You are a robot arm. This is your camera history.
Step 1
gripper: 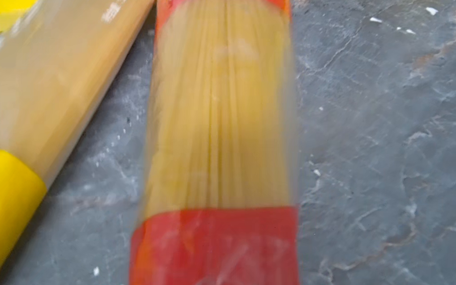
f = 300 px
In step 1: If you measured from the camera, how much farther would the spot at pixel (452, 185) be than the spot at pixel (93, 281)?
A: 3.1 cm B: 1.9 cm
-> A
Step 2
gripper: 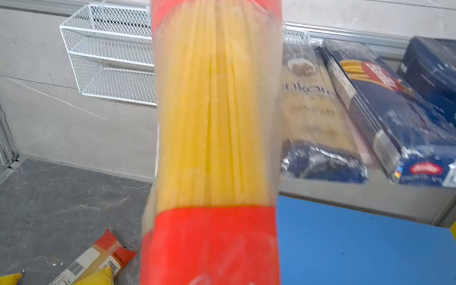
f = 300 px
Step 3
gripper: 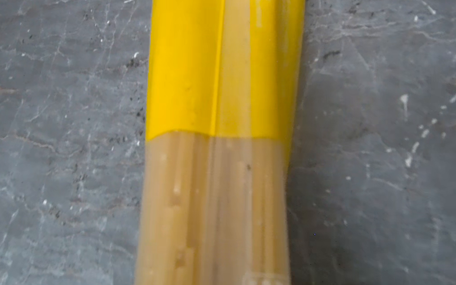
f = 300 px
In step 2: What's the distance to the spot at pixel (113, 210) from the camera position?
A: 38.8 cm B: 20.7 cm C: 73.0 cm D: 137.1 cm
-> C
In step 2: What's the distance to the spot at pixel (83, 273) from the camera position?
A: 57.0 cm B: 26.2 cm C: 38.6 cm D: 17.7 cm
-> A
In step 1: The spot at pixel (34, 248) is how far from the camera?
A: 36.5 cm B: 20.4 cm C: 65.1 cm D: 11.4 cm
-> D
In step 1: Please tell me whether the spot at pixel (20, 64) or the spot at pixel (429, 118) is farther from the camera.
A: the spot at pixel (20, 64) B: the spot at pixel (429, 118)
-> B
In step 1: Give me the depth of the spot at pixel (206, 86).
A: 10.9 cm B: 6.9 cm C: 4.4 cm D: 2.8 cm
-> A
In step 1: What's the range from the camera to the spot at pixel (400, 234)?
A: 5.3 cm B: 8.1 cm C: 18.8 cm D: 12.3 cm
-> D
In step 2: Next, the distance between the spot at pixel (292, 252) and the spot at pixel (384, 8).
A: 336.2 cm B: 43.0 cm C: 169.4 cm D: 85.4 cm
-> B
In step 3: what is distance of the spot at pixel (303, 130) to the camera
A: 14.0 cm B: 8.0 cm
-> A
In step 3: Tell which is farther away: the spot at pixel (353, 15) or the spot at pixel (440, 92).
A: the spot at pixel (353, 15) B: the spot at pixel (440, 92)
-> A
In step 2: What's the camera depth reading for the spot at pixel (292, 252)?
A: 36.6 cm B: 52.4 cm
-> B
